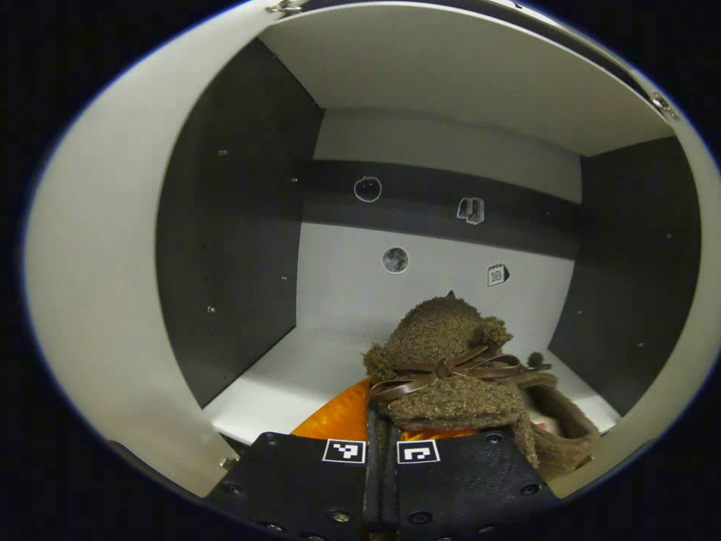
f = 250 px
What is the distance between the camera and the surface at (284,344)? Close to 361 millimeters.
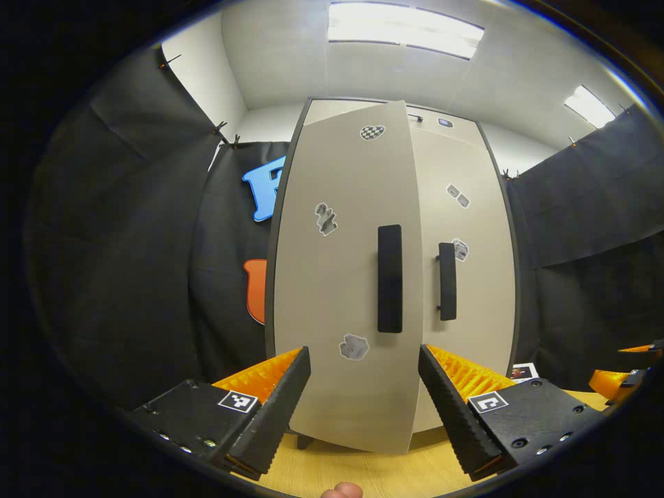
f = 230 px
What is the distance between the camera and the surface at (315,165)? Close to 388 millimeters.
